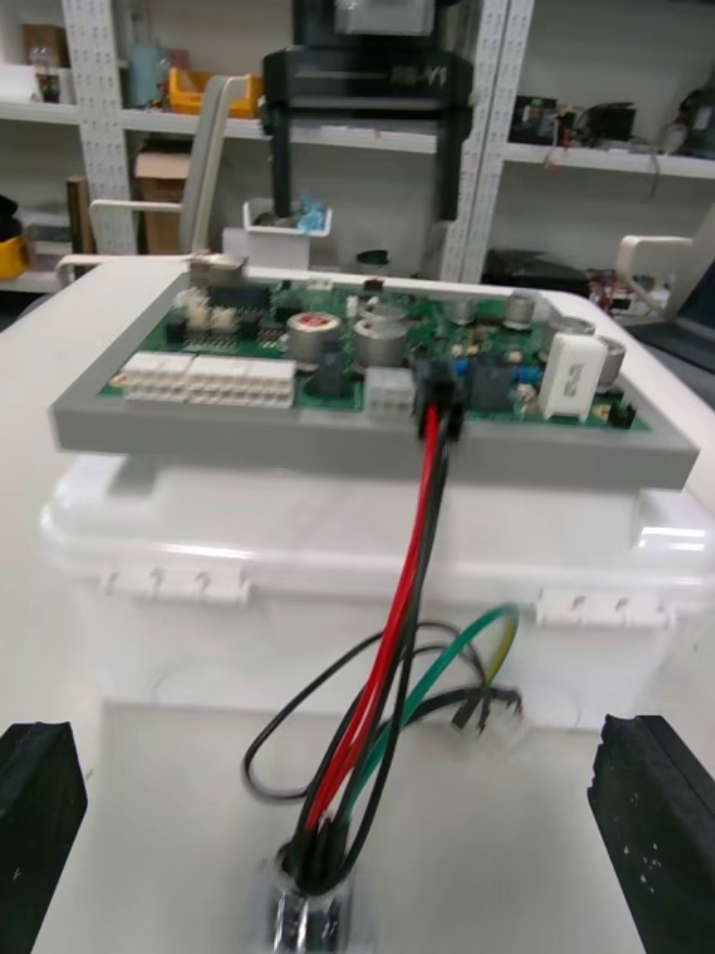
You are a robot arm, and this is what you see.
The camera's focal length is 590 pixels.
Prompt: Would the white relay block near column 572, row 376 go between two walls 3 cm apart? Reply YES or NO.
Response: YES

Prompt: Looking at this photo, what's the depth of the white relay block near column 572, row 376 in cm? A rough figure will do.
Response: ~17 cm

